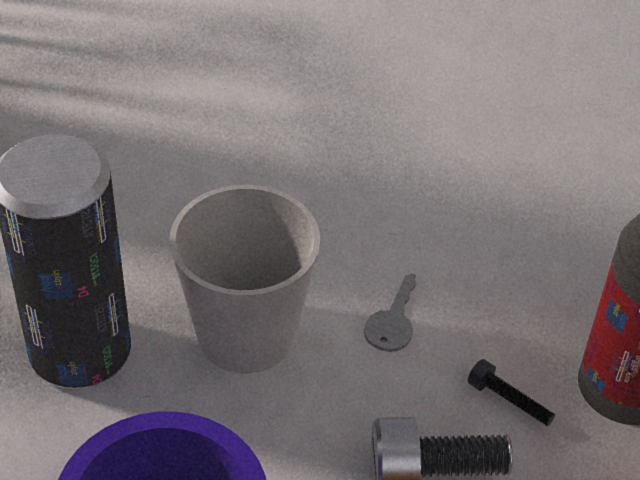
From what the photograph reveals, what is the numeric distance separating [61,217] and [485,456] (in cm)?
22.6

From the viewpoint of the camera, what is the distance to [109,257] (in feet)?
1.973

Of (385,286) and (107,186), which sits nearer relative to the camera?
(107,186)

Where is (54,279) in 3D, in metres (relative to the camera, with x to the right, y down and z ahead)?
(-0.122, 0.018, 0.590)

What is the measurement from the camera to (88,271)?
59.4 centimetres

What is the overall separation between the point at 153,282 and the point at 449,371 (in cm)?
16.9

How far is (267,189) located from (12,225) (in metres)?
0.138

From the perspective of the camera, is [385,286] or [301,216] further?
[385,286]

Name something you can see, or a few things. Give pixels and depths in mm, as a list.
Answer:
- bolt (433, 454): 609 mm
- key (392, 321): 691 mm

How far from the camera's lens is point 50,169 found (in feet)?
1.884

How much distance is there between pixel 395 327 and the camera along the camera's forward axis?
0.688 meters

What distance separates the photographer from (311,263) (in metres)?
0.619

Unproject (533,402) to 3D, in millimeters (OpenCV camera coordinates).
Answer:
(108, 82, 649)

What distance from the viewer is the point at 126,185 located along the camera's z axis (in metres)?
0.757

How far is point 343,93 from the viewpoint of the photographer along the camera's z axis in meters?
0.820

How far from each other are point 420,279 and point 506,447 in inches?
5.24

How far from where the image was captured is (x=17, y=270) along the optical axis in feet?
1.955

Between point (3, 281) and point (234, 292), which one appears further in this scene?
point (3, 281)
